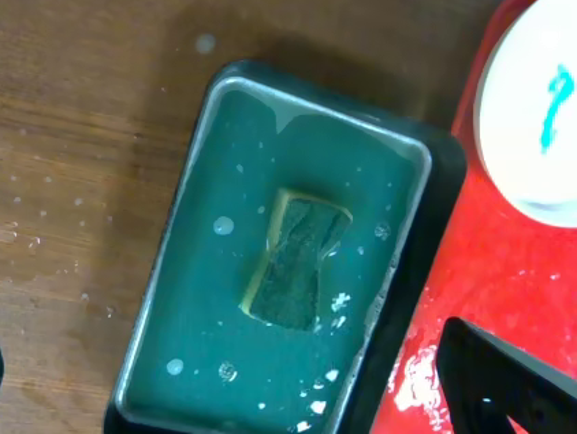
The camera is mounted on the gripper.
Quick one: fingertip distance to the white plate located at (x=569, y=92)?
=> Approximately 0.390 m.
